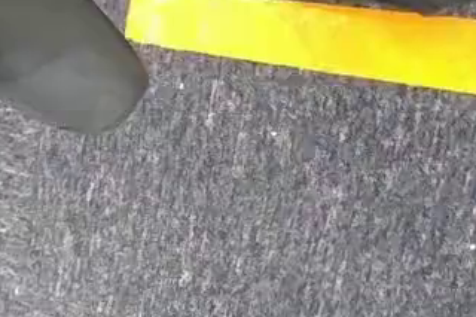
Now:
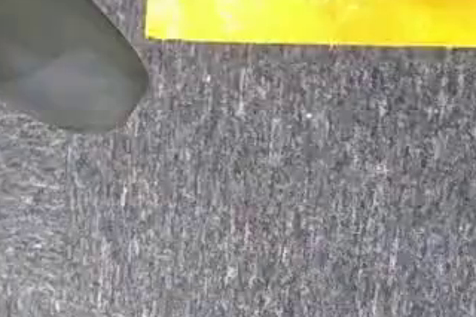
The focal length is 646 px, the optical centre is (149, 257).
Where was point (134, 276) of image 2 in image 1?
[93, 269]
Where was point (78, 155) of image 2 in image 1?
[49, 146]
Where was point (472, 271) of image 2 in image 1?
[410, 299]
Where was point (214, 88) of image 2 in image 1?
[186, 96]
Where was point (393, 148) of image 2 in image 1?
[349, 174]
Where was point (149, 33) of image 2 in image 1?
[129, 35]
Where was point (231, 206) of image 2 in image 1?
[192, 212]
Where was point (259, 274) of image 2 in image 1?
[212, 281]
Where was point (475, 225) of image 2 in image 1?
[417, 256]
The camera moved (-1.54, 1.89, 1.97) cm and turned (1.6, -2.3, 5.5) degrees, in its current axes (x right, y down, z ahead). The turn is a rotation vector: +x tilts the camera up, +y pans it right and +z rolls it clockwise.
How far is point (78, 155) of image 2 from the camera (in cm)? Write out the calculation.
Match in image 1: (49, 146)
Lens distortion: small
With the camera's turn undone = (49, 146) rotated by (-1.6, 2.3, -5.5) degrees = (67, 174)
Parallax in y = 174 - 155 = 19 px
Pixels from centre = 174 - 257 = -83 px
Depth = (focal length × move down - pixels from centre × move ahead) / parallax = (646 × 1.89 - (-83) × 1.97) / 19 = (1220.94 - (-163.51)) / 19 = 1384.45 / 19 = 72.9 cm
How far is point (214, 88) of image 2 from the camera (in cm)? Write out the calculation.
Match in image 1: (186, 96)
Lens distortion: small
With the camera's turn undone = (186, 96) rotated by (-1.6, 2.3, -5.5) degrees = (197, 111)
Parallax in y = 111 - 88 = 23 px
Pixels from centre = 111 - 257 = -146 px
Depth = (focal length × move down - pixels from centre × move ahead) / parallax = (646 × 1.89 - (-146) × 1.97) / 23 = (1220.94 - (-287.62)) / 23 = 1508.56 / 23 = 65.6 cm
